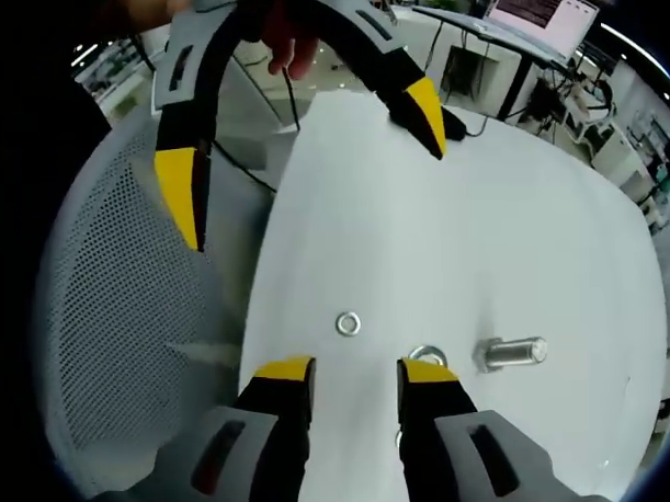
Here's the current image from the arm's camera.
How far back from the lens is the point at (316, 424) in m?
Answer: Roughly 0.141 metres
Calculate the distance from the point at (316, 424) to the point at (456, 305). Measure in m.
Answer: Roughly 0.151 metres
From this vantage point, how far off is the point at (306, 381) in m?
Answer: Roughly 0.081 metres
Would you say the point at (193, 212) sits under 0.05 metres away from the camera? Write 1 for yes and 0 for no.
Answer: 0
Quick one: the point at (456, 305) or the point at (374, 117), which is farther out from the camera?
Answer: The point at (374, 117)
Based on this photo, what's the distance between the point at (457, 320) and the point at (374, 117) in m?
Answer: Roughly 0.278 metres
